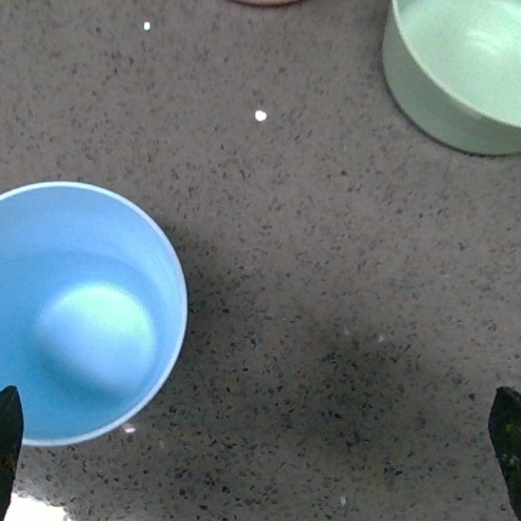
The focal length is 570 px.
Q: What's the straight-line gap from fingertip to the round pale green plastic bowl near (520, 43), in inches? Leave out the unit.
A: 11.0
